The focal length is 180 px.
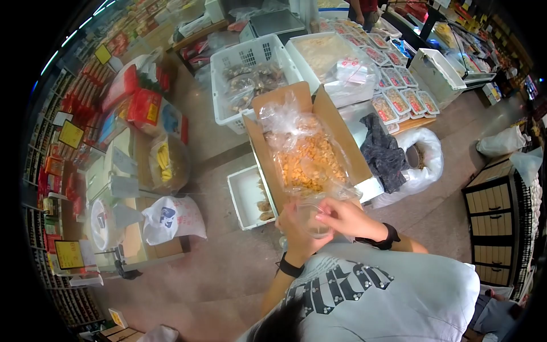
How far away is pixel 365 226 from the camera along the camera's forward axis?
306mm

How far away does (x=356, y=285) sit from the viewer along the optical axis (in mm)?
225

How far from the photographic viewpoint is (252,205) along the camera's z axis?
4.363 feet

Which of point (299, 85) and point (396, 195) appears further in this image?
point (396, 195)

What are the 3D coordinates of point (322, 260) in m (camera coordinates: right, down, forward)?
(0.076, 0.189, 0.360)

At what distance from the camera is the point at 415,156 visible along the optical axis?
32.22 inches

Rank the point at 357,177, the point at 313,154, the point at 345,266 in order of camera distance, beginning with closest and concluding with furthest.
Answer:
1. the point at 345,266
2. the point at 357,177
3. the point at 313,154

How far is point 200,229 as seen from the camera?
4.207 feet

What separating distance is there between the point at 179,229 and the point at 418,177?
5.073ft

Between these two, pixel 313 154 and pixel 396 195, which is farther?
pixel 396 195

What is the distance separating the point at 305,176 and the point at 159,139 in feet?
4.242

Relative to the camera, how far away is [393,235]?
0.294 metres

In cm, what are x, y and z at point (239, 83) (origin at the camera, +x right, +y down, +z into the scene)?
(-20.8, -38.8, 64.3)

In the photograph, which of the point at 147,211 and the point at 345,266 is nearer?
the point at 345,266

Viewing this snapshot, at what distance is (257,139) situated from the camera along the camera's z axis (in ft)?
1.650

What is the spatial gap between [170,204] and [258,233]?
73.7 centimetres

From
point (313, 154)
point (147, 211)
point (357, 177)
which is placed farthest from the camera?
point (147, 211)

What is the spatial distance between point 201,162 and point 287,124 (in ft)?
4.098

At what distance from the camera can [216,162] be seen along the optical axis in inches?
59.38

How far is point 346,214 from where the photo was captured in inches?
12.46

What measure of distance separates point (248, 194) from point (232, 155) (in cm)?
46.1

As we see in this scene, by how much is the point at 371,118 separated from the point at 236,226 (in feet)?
4.191

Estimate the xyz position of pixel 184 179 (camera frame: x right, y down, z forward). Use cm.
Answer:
(-83.4, 2.8, 123.7)
